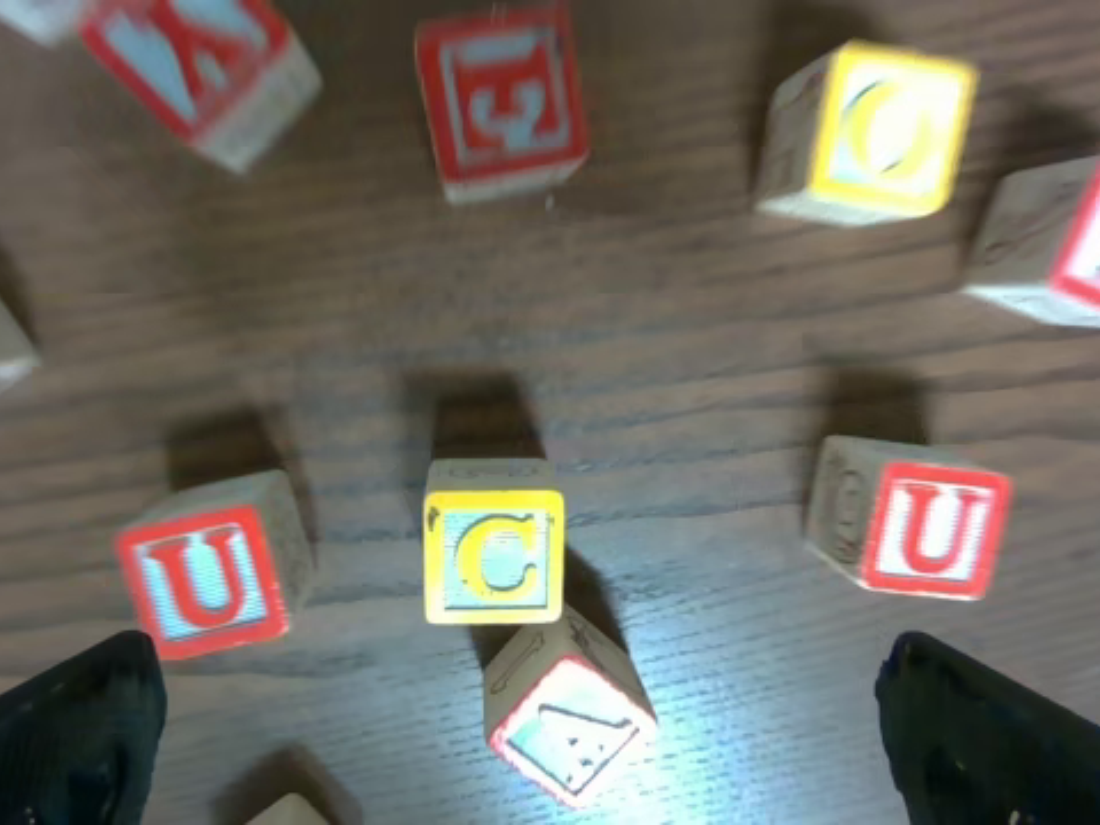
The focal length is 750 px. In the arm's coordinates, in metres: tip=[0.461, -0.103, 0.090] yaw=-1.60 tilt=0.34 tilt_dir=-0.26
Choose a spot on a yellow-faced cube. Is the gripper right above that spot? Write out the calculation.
Yellow-faced cube: pixel (496, 503)
Where the gripper would land: (485, 532)
Gap right in the picture ≈ 0.003 m
Gap up in the picture ≈ 0.006 m
Picture right, in the arm's axes = (cos(yaw), sin(yaw)) = (cos(-1.60), sin(-1.60)) = (-0.029, -1.000)
Picture up, in the arm's axes = (-sin(yaw), cos(yaw)) = (1.000, -0.029)
Move = gap right * picture right + gap up * picture up = 0.003 * (-0.029, -1.000) + 0.006 * (1.000, -0.029) = (0.006, -0.003) m
Target = tip + move = (0.461, -0.103) + (0.006, -0.003) = (0.467, -0.106) m
Distance to move = sqrt(0.006^2 + (-0.003)^2) = 0.007 m
Lined up (within 0.02 m)? 0.007 < 0.02, so yes
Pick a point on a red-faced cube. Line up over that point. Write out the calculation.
Red-faced cube: pixel (496, 58)
Where the gripper would land: (485, 532)
Gap right in the picture ≈ 0.001 m
Gap up in the picture ≈ 0.095 m
Picture right, in the arm's axes = (cos(yaw), sin(yaw)) = (cos(-1.60), sin(-1.60)) = (-0.029, -1.000)
Picture up, in the arm's axes = (-sin(yaw), cos(yaw)) = (1.000, -0.029)
Move = gap right * picture right + gap up * picture up = 0.001 * (-0.029, -1.000) + 0.095 * (1.000, -0.029) = (0.095, -0.004) m
Target = tip + move = (0.461, -0.103) + (0.095, -0.004) = (0.556, -0.107) m
Distance to move = sqrt(0.095^2 + (-0.004)^2) = 0.095 m
Lined up to begin with (within 0.02 m)? 0.095 >= 0.02, so no
